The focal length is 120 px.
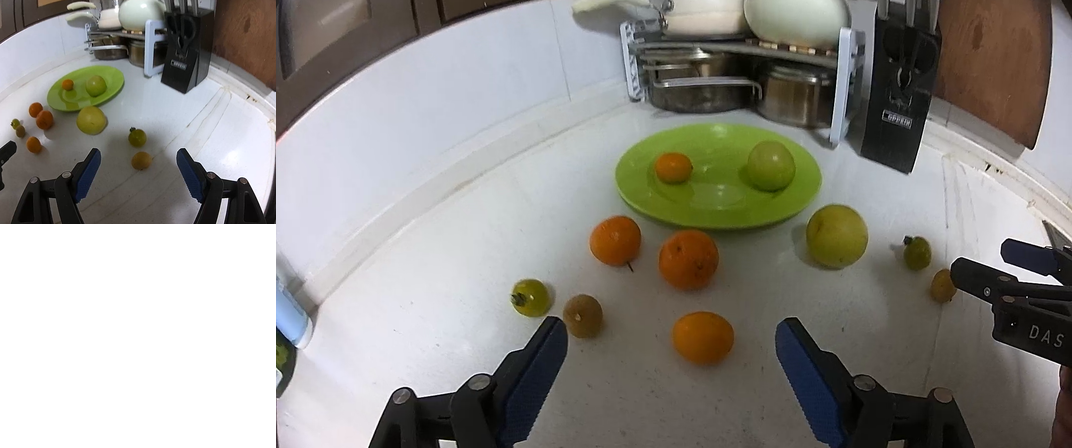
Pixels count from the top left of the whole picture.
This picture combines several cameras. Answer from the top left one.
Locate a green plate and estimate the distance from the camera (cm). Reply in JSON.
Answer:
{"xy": [115, 77], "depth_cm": 33.1}

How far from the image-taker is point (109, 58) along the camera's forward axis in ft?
1.516

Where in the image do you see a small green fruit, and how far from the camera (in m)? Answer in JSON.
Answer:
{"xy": [137, 137], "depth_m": 0.183}

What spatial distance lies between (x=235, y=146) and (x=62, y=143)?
332mm

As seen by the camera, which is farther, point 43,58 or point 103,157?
point 43,58

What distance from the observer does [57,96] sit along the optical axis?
279 millimetres

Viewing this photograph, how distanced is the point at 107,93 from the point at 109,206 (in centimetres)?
22.1

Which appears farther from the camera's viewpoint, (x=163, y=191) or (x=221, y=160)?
(x=221, y=160)

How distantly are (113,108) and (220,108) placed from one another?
261 mm

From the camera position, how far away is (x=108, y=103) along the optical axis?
0.898ft

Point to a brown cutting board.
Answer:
(254, 29)

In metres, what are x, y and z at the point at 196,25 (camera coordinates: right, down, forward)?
(0.109, -0.164, 0.174)

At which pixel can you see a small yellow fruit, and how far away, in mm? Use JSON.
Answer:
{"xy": [141, 160], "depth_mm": 157}

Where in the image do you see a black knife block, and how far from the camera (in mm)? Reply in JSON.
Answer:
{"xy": [189, 48], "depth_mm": 235}

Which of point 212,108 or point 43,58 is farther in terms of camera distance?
point 43,58

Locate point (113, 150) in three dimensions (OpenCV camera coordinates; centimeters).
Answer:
(-3.9, 6.0, 19.0)

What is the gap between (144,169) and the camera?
0.547ft

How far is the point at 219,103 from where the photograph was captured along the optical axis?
28.3 cm

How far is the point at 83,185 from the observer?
6.7cm

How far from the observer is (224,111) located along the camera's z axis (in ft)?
0.849

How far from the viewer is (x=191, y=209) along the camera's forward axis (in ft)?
0.386

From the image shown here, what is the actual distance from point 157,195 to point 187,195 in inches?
1.73

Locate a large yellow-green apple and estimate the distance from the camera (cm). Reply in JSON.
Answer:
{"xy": [91, 120], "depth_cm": 18.4}
